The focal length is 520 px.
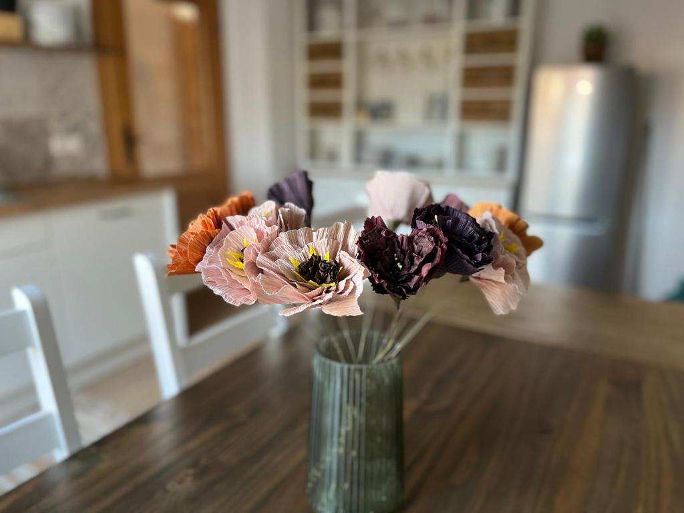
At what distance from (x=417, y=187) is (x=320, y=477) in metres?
0.41

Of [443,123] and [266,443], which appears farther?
[443,123]

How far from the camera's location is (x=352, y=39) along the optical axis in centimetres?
379

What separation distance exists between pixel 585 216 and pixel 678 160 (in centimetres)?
76

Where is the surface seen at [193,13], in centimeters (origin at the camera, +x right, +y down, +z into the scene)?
(-100, -163, 350)

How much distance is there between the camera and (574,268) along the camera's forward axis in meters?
3.16

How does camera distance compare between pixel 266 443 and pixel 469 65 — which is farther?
pixel 469 65

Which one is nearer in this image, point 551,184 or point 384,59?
point 551,184

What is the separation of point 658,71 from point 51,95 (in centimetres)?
351

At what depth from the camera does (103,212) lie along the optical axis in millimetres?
2473

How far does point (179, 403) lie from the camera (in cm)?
97

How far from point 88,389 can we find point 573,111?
9.59 feet

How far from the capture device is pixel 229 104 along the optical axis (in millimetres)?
3852

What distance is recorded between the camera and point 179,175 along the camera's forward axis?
3.55 meters

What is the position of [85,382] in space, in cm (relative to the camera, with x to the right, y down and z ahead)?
(-122, 60, 248)

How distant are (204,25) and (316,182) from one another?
135 centimetres

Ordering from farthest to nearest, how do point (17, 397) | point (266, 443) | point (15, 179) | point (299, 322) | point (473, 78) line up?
point (473, 78) > point (15, 179) > point (17, 397) > point (299, 322) > point (266, 443)

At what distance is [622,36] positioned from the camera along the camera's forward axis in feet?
10.6

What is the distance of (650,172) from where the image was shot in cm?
331

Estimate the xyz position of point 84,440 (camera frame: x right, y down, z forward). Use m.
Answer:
(-0.99, 0.71, 2.01)

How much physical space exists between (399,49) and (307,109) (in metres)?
0.82

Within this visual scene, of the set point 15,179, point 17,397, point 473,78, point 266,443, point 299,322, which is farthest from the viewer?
point 473,78

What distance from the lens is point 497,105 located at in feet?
11.0
